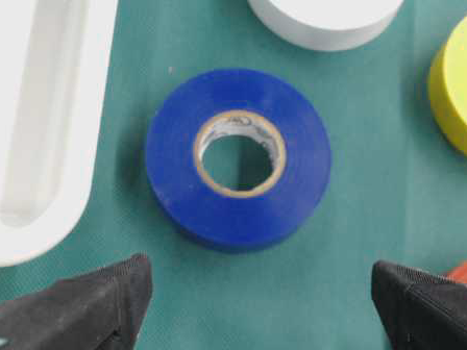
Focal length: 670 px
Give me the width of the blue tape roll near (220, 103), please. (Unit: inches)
Somewhere near 2.9 inches.
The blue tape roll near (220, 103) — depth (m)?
Maybe 0.269 metres.
